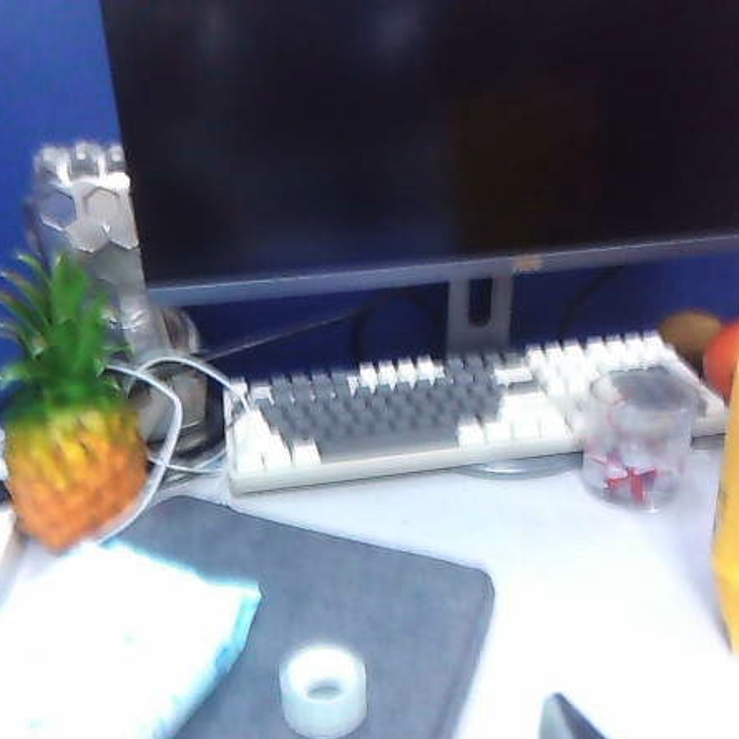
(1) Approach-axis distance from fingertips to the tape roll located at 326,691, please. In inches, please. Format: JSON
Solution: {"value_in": 8.3}
